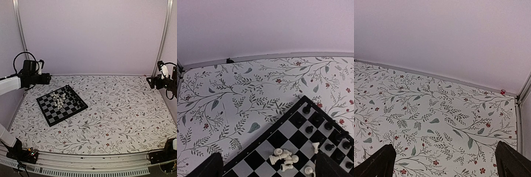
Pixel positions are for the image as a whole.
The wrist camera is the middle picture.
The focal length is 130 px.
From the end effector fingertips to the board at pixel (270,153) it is seven inches.
